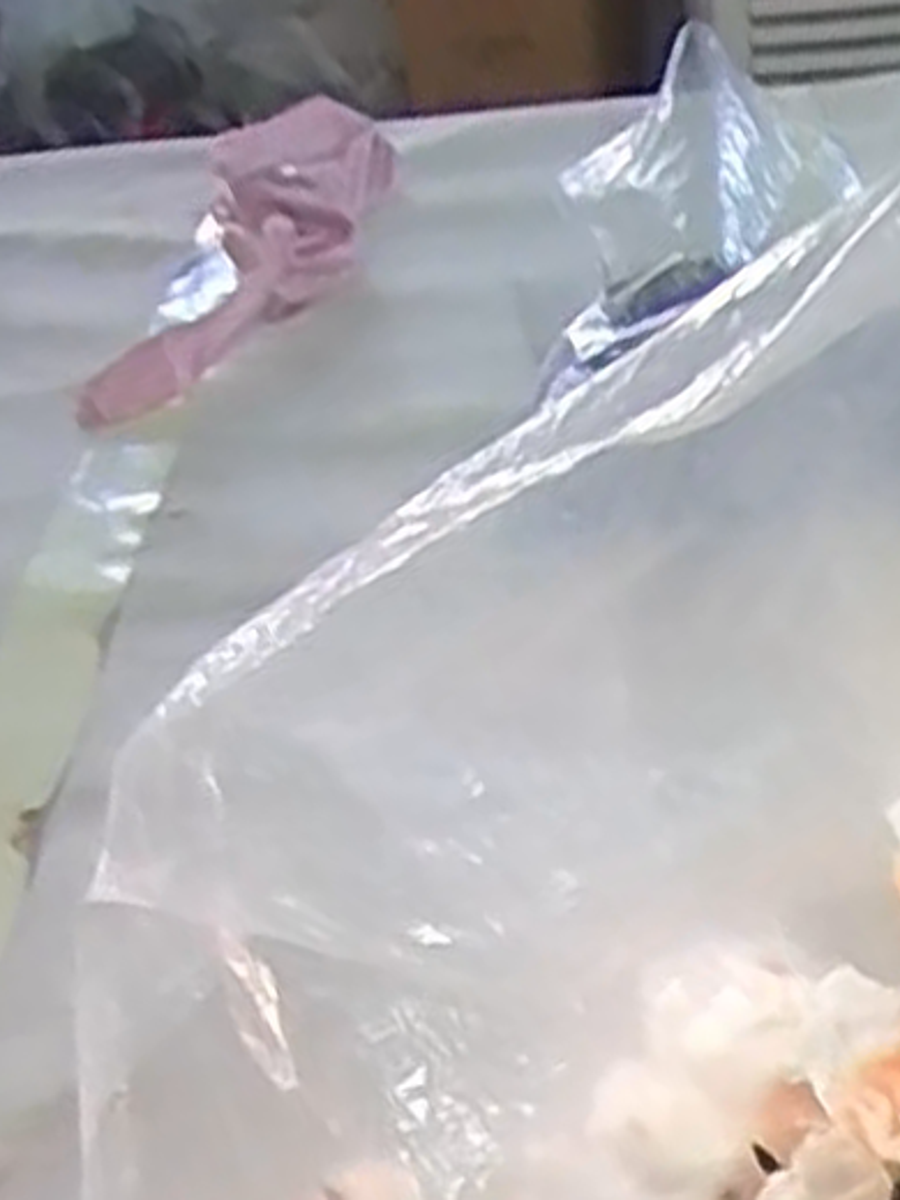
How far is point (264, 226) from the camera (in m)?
0.864
